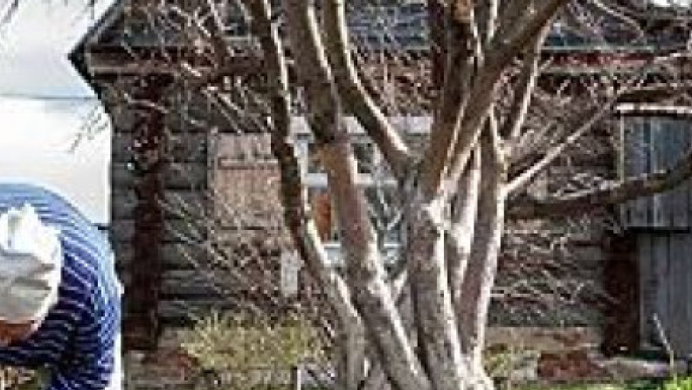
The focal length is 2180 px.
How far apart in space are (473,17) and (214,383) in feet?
27.3

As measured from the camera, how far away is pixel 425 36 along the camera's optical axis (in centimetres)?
1836

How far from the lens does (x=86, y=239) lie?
573cm

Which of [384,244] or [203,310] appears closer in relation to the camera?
[384,244]

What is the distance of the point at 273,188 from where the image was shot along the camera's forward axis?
65.5 feet

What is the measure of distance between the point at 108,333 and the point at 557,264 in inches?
614

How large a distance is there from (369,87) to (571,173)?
9.29m

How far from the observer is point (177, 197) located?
20.5 meters

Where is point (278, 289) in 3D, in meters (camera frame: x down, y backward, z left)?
(0.84, -19.39, 0.60)

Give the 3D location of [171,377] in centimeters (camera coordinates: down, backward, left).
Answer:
(170, -2030, 163)

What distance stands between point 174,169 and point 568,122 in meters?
8.11

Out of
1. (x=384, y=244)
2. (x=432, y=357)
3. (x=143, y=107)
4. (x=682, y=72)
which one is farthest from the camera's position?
(x=143, y=107)

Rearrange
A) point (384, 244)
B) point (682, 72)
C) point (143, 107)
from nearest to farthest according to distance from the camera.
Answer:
point (682, 72) → point (384, 244) → point (143, 107)

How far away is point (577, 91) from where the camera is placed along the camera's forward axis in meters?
19.1

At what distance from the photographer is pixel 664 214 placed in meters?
21.0

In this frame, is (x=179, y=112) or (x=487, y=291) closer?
(x=487, y=291)

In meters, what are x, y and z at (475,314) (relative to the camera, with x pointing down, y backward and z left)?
(0.59, -10.87, -0.65)

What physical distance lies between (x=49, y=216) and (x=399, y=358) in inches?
181

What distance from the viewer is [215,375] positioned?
701 inches

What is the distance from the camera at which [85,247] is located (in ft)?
18.6

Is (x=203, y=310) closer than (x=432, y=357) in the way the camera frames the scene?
No

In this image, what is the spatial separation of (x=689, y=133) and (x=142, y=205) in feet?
17.5

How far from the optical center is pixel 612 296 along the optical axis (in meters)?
21.3
